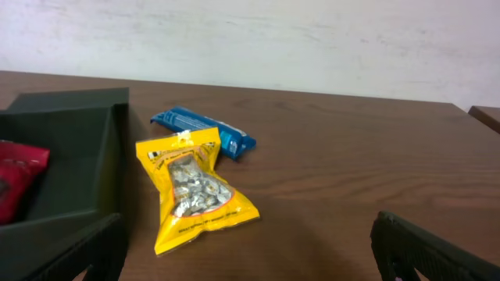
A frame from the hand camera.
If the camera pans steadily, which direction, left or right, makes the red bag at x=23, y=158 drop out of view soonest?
right
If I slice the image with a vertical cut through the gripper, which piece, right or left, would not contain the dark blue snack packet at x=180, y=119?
right
